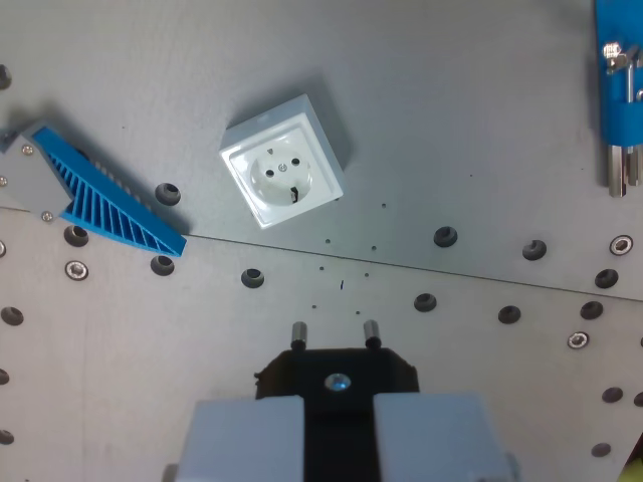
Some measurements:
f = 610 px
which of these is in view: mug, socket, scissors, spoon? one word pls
Socket
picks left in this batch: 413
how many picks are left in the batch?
There are 413 picks left in the batch.
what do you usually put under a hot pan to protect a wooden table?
A trivet or heatproof mat
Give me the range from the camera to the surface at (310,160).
It's roughly 0.382 meters from the lens.
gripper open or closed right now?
Open, fingers apart
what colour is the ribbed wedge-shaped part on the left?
The ribbed wedge-shaped part is blue.
